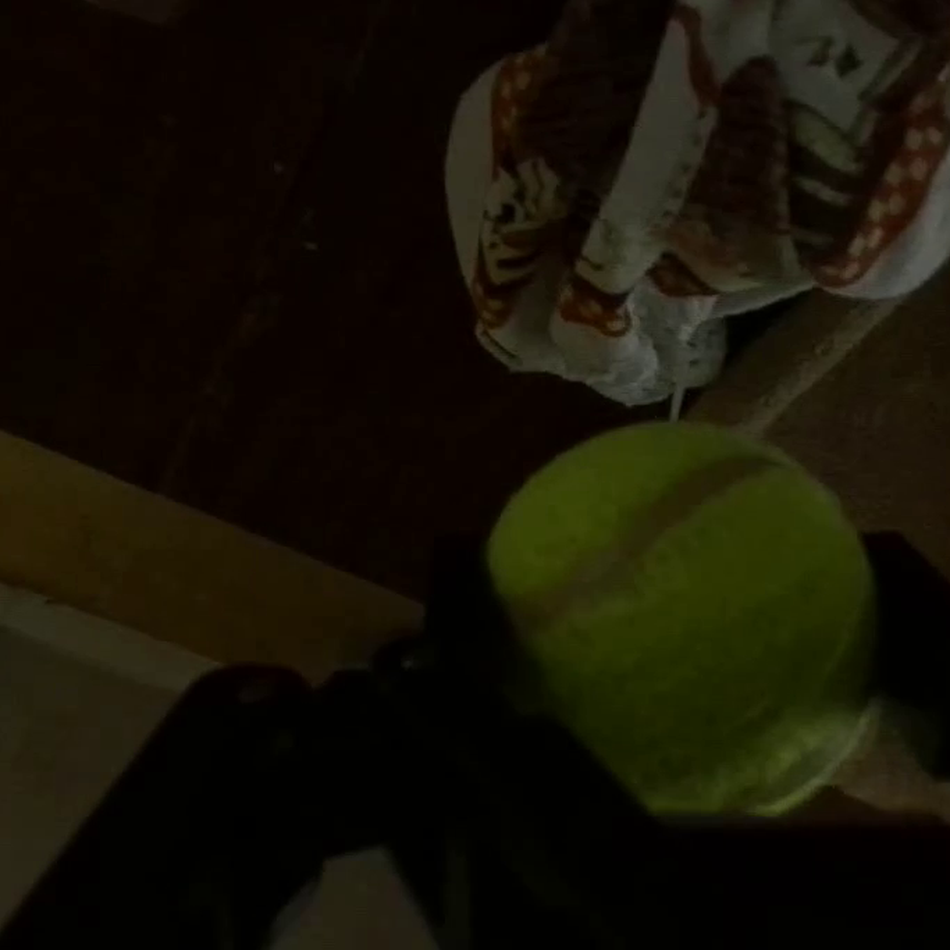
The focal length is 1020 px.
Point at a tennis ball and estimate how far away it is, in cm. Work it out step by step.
Location: (686, 630)
Edges: (527, 680), (868, 563)
Apparent span = sqrt((868 - 527)^2 + (680 - 563)^2) = 361 px
Actual span ≈ 5.1 cm
Distance = focal length * actual span / apparent span = 1020 * 5.1 / 361 = 14.4 cm
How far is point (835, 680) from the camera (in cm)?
13.9
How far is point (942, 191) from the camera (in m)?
0.36
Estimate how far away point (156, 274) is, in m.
0.49
